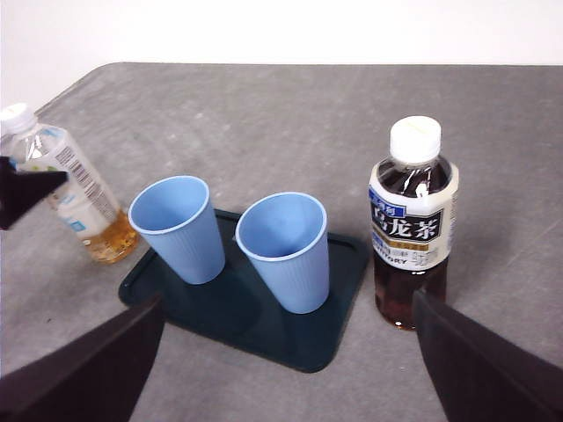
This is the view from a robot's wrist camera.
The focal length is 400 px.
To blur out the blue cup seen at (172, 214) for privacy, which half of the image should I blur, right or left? Left.
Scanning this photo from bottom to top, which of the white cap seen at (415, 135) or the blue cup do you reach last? The white cap.
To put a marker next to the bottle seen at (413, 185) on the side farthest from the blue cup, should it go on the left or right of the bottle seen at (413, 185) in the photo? Right.
